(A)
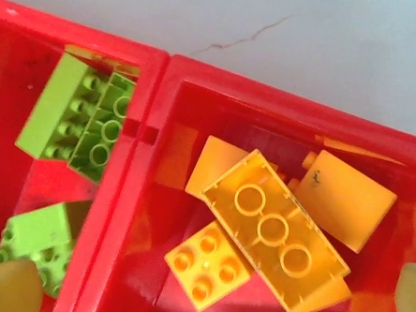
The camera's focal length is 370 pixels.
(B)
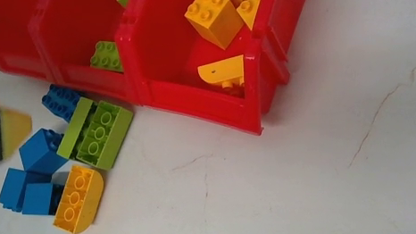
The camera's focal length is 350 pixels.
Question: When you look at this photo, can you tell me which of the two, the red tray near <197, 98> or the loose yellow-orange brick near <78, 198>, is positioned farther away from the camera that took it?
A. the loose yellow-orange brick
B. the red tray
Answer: A

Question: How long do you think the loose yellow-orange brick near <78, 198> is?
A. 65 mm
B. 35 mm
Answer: A

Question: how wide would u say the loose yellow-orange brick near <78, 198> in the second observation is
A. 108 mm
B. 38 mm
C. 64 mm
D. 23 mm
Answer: B

